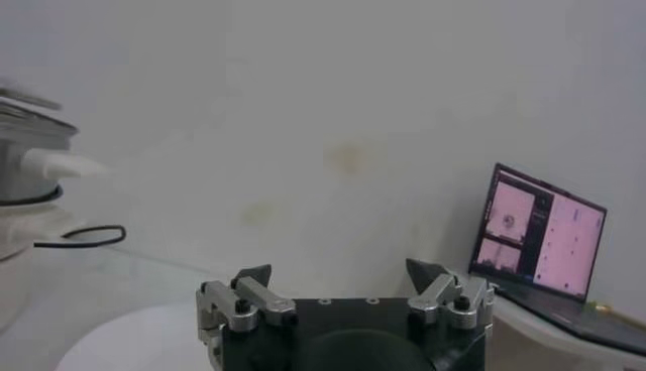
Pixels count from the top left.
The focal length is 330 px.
Relative to the camera, the laptop at pixel [545, 237] sits at a depth of 30 in.
Point [34, 128] lies at roughly 11 in from the camera.
The distance separating point [34, 128] and the laptop at pixel [545, 237] is roughly 36 in.
Seen from the camera, point [253, 42] lies at a depth of 27 in.
Comparing point [284, 189] with point [630, 39], the object at greater depth is point [630, 39].
